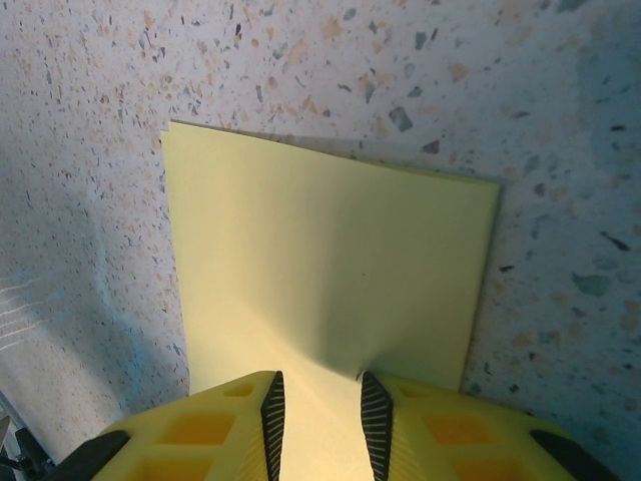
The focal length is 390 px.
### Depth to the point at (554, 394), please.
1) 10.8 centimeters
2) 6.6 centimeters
2)

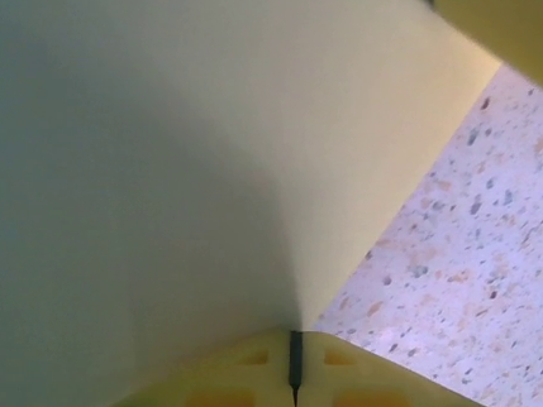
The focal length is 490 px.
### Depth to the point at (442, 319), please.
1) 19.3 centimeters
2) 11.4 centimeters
2)

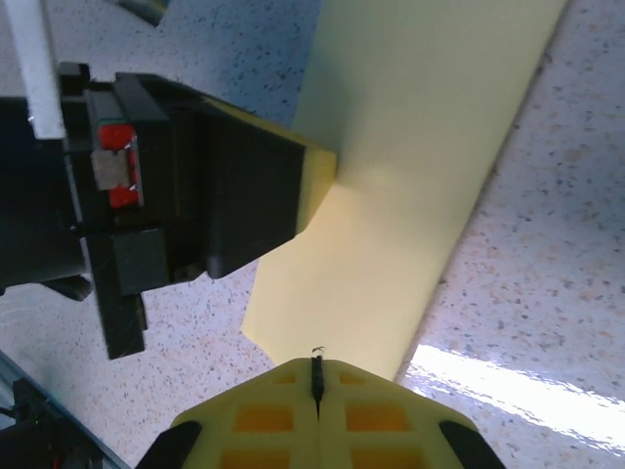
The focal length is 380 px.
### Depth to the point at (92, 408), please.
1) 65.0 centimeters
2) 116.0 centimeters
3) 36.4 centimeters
3)

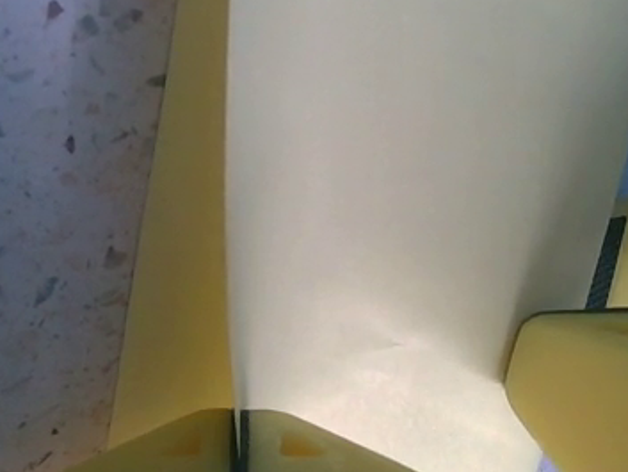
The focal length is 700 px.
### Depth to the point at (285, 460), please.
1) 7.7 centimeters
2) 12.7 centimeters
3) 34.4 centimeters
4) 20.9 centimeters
1)

